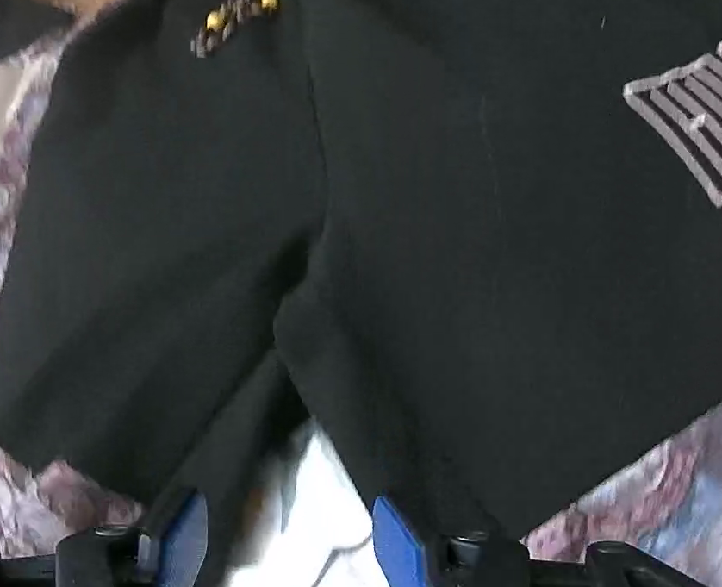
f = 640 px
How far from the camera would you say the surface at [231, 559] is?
0.253 metres.
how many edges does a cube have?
A cube has 12 edges.
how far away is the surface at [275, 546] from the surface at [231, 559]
0.023 metres.
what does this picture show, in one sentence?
It's a close view of black shorts laid out on patterned fabric, with a gripper reaching in from below.
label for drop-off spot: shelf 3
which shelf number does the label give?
The label gives shelf 3.
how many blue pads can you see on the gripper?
There are two blue pads.
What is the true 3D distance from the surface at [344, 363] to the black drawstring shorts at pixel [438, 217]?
0.077 metres.
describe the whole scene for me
A black garment that looks like a pair of shorts is spread out over a pink and purple patterned fabric. A dark braided piece with gold-coloured beads lies near the top, and a grey striped shape shows at the right edge. Black gripper parts with blue pads come in from the bottom.
